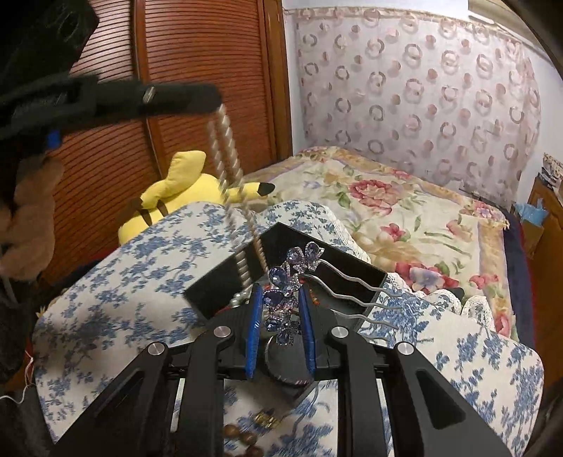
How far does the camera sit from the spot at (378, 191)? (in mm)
960 mm

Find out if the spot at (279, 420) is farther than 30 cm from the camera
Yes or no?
No

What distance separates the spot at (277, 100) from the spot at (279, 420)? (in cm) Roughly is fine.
139 cm

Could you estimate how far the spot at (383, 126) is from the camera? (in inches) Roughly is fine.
61 in

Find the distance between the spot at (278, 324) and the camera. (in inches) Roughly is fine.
5 in

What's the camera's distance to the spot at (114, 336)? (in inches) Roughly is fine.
7 in

